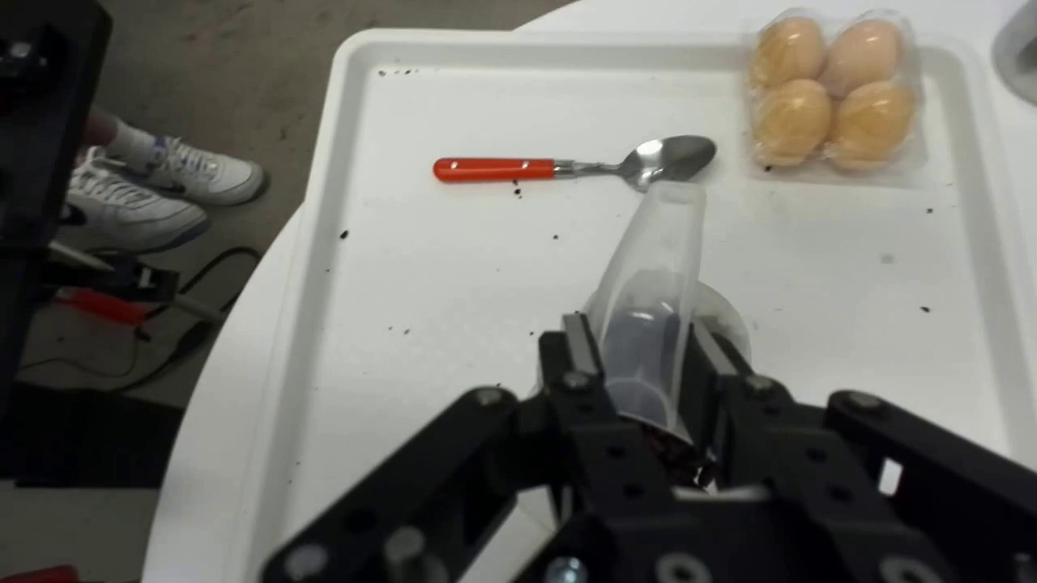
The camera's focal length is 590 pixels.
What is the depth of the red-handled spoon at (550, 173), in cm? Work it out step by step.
Actual size ≈ 18.0 cm
Edge pixels: (452, 183), (712, 159)
Size in the image = √((712 - 452)² + (183 - 159)²) = 261 px
Distance = focal length · actual size / size in the image = 590 · 18.0 / 261 = 40.7 cm
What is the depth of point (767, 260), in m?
0.386
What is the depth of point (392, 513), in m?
0.088
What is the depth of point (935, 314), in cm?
36.6
